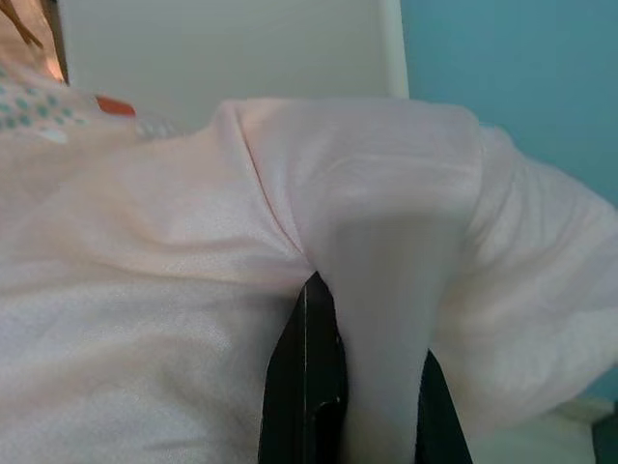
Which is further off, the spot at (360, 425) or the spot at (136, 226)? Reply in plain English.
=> The spot at (136, 226) is further.
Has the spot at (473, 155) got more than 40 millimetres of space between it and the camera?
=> Yes.
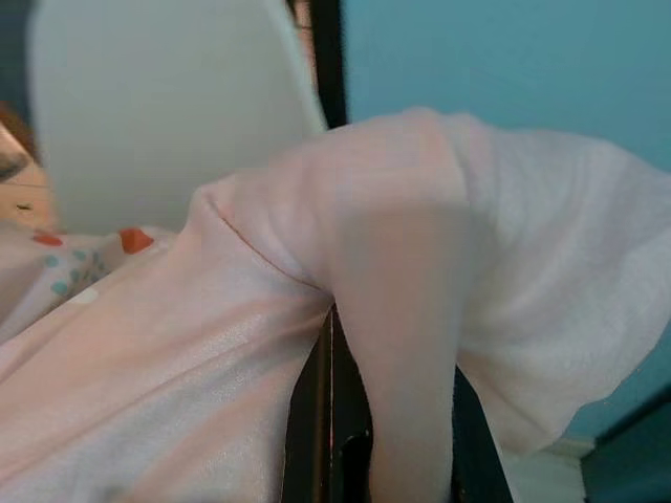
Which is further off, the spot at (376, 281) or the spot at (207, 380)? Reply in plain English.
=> The spot at (207, 380) is further.
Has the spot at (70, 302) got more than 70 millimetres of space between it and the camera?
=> Yes.
